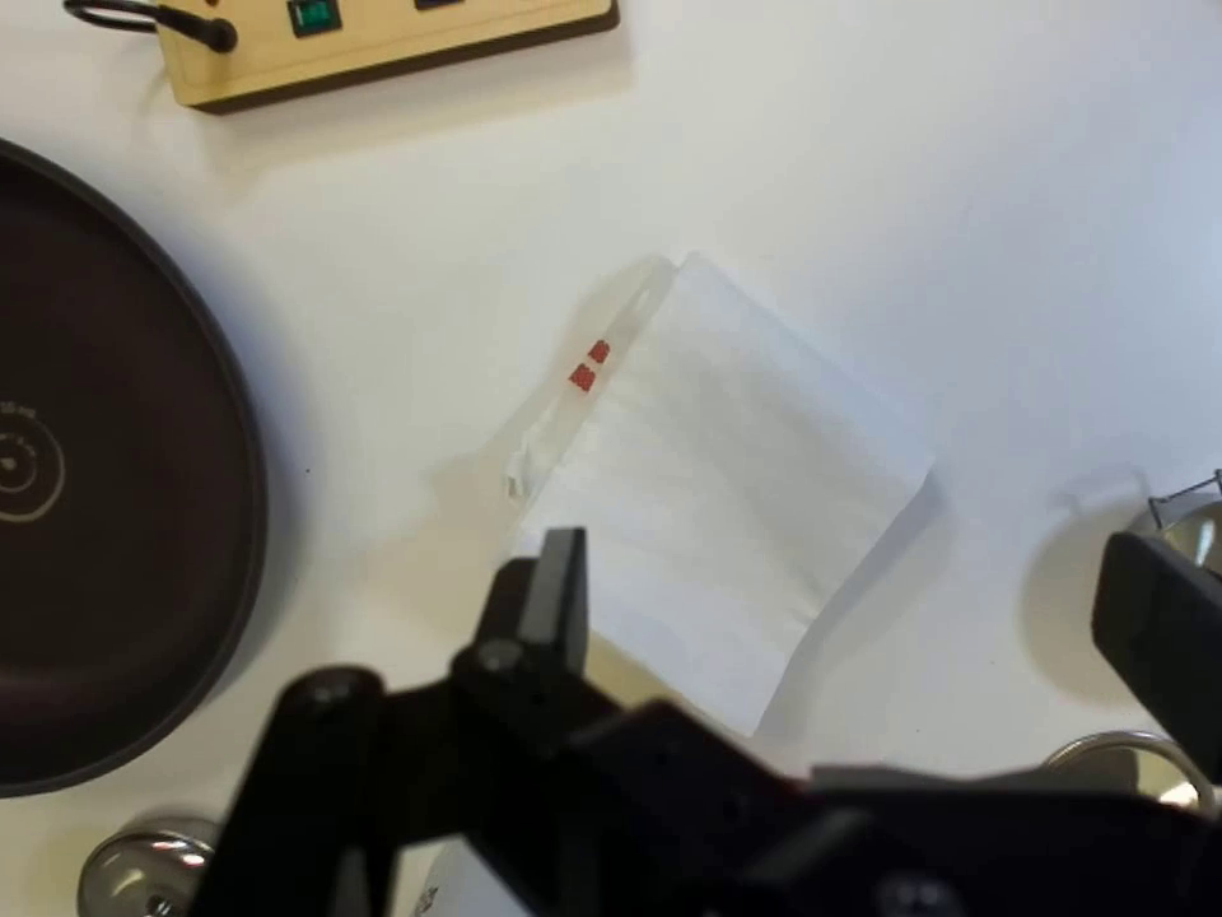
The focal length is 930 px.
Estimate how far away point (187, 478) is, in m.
0.468
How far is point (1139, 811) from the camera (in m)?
0.094
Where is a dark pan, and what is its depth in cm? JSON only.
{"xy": [37, 610], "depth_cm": 48.7}
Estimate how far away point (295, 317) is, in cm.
45.6
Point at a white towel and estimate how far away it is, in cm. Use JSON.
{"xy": [738, 471], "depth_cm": 43.1}
